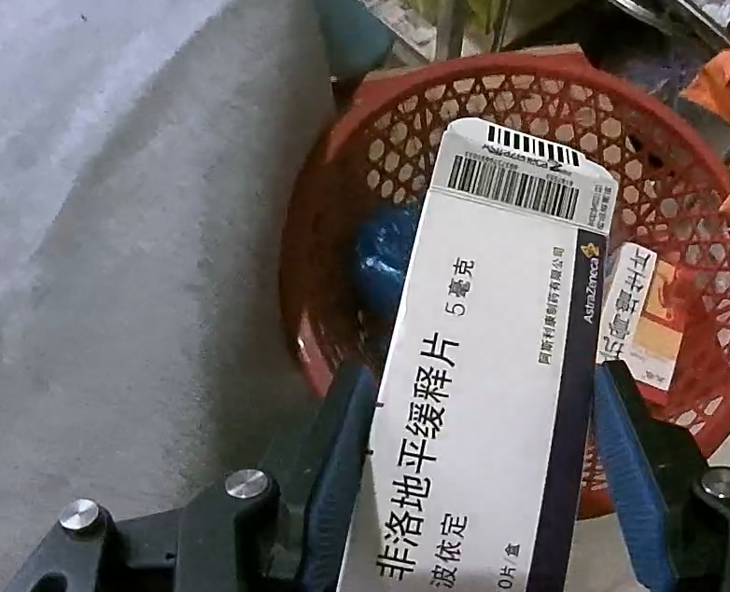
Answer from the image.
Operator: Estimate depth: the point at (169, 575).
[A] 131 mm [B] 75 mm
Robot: B
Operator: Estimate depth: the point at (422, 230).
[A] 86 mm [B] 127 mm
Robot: B
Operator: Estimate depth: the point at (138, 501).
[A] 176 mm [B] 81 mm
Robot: A
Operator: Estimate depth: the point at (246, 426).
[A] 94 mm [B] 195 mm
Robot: B
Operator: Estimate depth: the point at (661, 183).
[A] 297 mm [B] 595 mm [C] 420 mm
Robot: A
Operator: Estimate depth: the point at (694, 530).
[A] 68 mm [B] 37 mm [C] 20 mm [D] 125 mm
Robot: A
